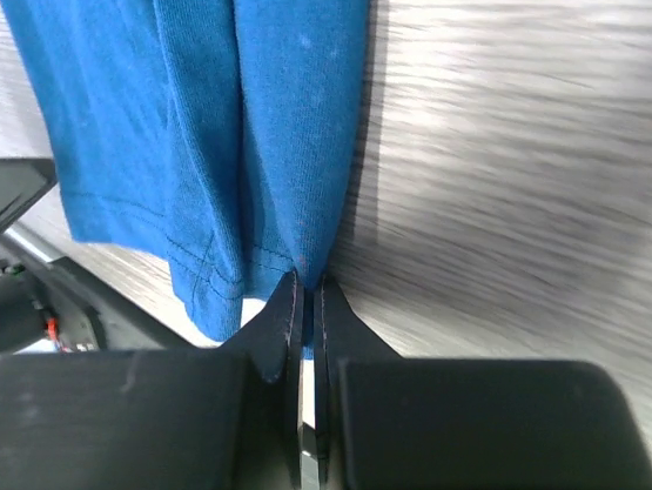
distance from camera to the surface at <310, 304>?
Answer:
About 134 mm
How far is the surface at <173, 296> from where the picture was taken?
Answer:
About 237 mm
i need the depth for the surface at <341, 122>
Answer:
About 115 mm
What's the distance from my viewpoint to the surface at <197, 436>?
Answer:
About 39 mm
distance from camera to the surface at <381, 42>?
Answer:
About 106 mm
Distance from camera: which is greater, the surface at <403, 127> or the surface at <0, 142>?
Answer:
The surface at <0, 142>
